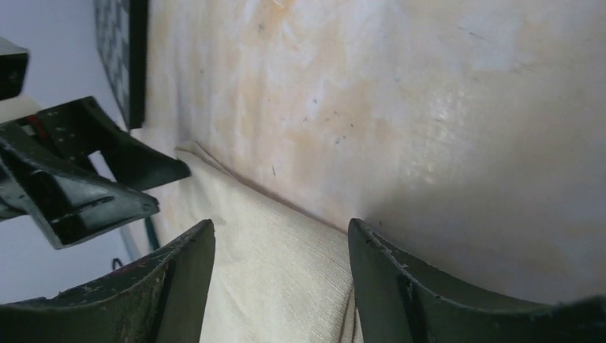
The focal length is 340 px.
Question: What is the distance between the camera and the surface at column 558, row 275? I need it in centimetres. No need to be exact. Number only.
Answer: 9

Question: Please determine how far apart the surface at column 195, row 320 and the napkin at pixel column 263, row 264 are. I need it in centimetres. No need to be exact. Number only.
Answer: 11

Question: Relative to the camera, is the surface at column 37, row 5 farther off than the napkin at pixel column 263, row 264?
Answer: Yes.

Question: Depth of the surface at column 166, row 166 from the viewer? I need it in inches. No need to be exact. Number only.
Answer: 13

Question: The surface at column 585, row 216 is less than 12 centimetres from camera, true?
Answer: Yes.

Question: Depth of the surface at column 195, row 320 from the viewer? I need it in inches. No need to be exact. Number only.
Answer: 4

